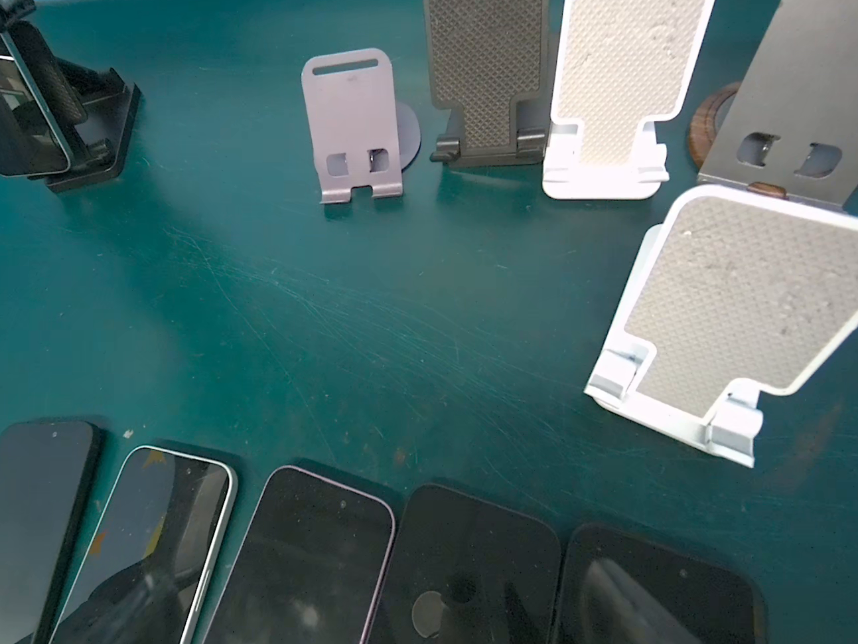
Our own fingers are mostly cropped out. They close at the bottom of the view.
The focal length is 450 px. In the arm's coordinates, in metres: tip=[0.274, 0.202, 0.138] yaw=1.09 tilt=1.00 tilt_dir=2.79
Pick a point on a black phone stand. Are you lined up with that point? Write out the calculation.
Black phone stand: at (101, 142)
Spot straight below the gripper: (424, 599)
Offset right in the picture ≈ -0.251 m
Offset up in the picture ≈ 0.319 m
Picture right, in the arm's axes = (cos(yaw), sin(yaw)) = (cos(1.09), sin(1.09)) = (0.462, 0.887)
Picture up, in the arm's axes = (-sin(yaw), cos(yaw)) = (-0.887, 0.462)
Move = offset right × picture right + offset up × picture up = -0.251 × (0.462, 0.887) + 0.319 × (-0.887, 0.462) = (-0.399, -0.075) m
Goal = tip + move = (0.274, 0.202) + (-0.399, -0.075) = (-0.125, 0.127) m
Length of the move = √((-0.399)² + (-0.075)²) = 0.406 m
Lined up (within 0.02 m)? 0.406 ≥ 0.02, so no
